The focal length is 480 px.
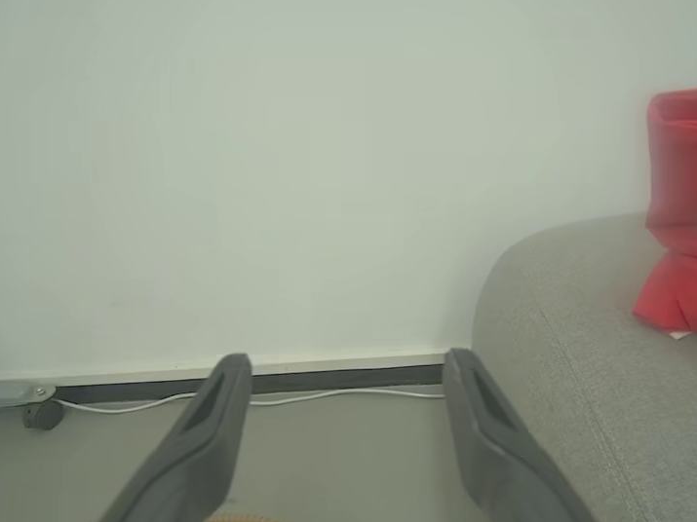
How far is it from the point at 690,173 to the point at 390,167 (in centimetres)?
43.7

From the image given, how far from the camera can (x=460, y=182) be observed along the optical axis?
688 mm

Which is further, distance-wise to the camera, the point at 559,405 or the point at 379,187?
the point at 379,187

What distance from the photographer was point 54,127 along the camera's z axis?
2.226ft

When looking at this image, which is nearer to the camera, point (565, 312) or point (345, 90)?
point (565, 312)

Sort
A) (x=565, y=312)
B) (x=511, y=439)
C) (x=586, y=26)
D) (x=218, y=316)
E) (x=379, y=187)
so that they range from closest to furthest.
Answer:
(x=511, y=439), (x=565, y=312), (x=586, y=26), (x=379, y=187), (x=218, y=316)

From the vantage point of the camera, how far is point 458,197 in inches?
27.46

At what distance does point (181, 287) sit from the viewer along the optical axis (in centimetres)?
79.2

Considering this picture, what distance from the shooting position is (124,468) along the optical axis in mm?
749

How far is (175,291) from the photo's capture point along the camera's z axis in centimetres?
79.6

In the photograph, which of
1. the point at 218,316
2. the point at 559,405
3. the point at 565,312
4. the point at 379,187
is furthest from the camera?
the point at 218,316

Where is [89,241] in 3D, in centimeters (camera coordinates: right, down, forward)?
(-41.1, -3.1, 76.0)

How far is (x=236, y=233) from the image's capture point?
74.1cm

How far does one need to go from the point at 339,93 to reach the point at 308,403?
20.16 inches

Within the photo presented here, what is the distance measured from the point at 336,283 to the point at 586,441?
516 mm

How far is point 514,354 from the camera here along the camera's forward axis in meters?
0.42

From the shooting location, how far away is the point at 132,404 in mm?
889

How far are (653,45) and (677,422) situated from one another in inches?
19.83

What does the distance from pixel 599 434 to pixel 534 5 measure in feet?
1.64

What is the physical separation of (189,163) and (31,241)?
12.16 inches

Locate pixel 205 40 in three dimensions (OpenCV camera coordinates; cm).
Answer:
(-17.7, -26.8, 62.2)

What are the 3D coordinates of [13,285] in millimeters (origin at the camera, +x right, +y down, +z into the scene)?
(-574, 42, 805)

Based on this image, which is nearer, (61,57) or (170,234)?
(61,57)
